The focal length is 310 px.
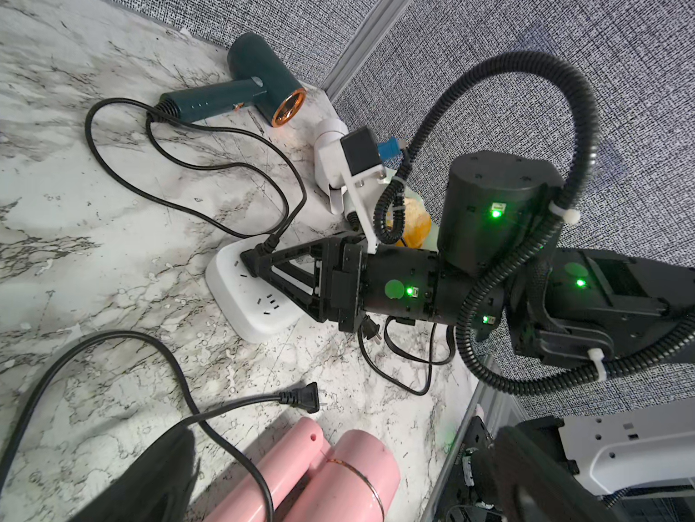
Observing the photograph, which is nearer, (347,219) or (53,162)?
(53,162)

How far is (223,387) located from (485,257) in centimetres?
23.1

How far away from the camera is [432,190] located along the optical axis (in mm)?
705

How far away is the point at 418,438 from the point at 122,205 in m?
0.423

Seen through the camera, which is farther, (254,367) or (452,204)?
(254,367)

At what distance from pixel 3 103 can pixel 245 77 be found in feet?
0.931

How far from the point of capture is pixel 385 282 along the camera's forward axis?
219 millimetres

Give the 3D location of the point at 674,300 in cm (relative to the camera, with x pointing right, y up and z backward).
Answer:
(17.9, -2.0, -17.2)

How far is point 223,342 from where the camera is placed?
0.280 meters

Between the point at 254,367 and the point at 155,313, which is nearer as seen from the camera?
the point at 155,313

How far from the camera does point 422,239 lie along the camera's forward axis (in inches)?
21.89

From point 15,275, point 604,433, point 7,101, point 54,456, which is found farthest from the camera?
point 604,433

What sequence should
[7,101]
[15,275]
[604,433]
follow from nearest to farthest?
[15,275]
[7,101]
[604,433]

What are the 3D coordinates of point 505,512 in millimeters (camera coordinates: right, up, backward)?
(39, -58, -75)

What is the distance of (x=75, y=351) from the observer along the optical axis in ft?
0.646

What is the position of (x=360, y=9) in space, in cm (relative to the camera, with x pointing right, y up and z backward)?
(2.6, 50.2, -66.6)

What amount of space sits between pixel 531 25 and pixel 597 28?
0.099 metres

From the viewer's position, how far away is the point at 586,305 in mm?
176

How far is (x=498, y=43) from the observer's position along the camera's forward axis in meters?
0.596

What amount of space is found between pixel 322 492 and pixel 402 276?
168mm

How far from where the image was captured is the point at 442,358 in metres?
0.541

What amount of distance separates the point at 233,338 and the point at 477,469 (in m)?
0.251

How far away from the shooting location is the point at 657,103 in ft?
1.652
